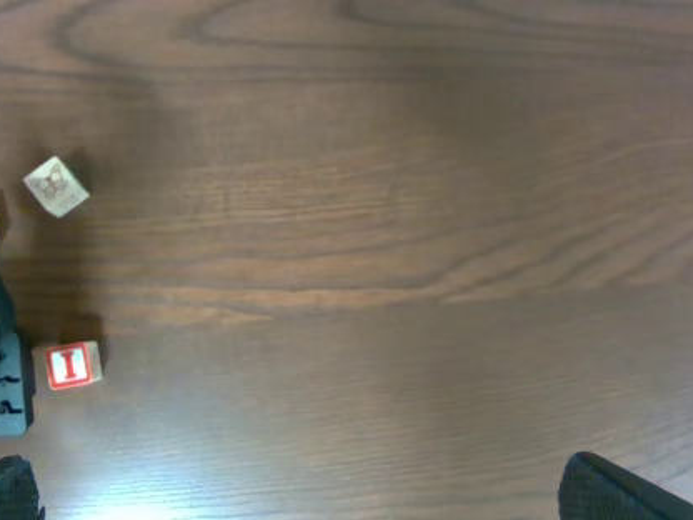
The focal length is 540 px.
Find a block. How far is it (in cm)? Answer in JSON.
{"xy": [57, 190], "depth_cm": 40.0}
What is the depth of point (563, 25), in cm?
47.0
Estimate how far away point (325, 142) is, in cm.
44.8
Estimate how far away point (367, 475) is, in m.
0.432
